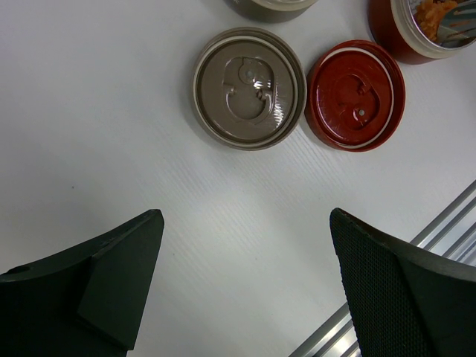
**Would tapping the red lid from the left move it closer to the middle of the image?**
no

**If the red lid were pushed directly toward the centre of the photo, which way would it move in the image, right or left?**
left

